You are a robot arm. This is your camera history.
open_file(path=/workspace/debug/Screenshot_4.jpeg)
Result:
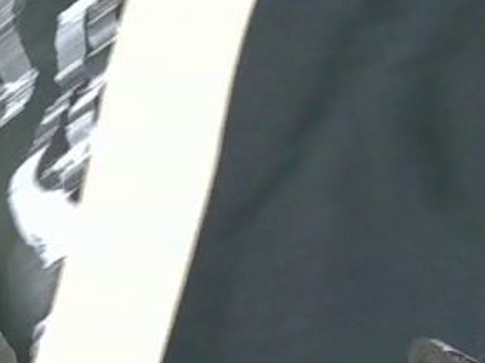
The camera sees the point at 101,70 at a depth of 216 mm.
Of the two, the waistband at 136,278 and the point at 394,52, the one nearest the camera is the waistband at 136,278.
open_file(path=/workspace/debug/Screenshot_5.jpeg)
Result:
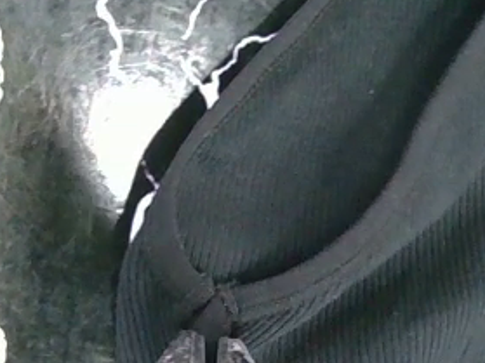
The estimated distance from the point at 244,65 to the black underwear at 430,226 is 60 mm.
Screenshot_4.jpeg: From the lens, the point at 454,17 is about 263 mm away.
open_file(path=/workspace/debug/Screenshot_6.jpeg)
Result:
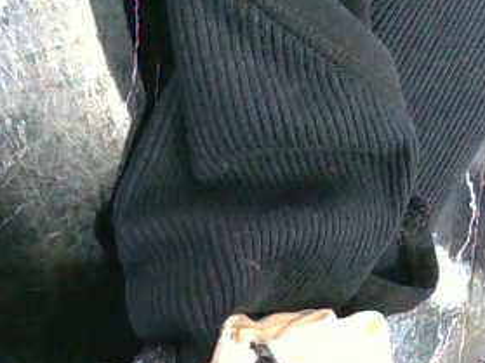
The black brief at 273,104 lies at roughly 121 mm from the camera.
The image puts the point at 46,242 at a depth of 122 mm.
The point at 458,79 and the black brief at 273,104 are 61 mm apart.
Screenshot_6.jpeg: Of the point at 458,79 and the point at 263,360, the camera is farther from the point at 458,79.
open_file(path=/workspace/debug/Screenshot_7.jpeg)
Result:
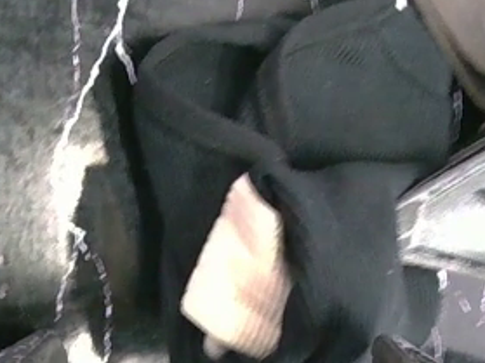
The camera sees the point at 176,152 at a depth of 161 mm.
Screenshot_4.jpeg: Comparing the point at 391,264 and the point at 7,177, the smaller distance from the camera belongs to the point at 7,177.
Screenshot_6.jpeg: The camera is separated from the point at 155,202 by 127 mm.
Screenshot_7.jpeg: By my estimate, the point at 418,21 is 229 mm from the camera.
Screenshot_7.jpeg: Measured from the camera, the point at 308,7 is 206 mm away.
